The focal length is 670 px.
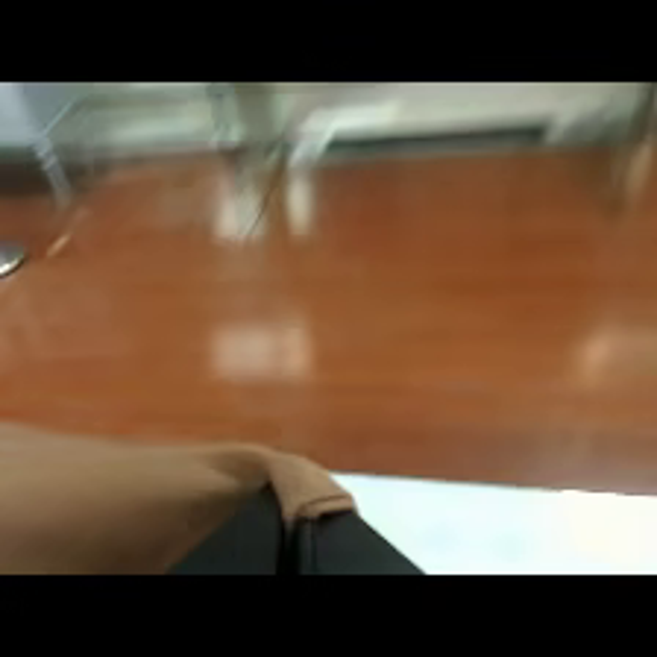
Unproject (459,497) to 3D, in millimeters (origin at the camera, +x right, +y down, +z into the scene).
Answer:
(217, 166, 842)

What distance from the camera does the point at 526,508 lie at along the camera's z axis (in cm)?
81.7

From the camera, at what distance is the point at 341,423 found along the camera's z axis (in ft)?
3.282

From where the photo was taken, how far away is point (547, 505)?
818mm

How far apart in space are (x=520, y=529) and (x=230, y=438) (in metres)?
0.430

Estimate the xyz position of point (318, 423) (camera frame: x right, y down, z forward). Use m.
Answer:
(0.049, 0.088, 1.007)

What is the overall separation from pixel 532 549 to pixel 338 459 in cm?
28.3

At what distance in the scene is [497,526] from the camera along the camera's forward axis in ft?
2.644

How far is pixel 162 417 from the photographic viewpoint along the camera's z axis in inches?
42.23

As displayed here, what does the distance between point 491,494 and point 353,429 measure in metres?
0.226

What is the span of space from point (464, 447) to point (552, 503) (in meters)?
0.148

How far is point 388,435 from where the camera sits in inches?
38.18

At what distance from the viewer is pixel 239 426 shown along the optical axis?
1032 millimetres

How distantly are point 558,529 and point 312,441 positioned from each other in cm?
34.9

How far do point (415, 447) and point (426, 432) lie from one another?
3.2 centimetres

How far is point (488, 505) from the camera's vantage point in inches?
32.54

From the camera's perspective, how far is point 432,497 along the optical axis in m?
0.847

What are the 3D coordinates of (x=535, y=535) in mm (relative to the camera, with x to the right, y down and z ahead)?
(294, 200, 791)
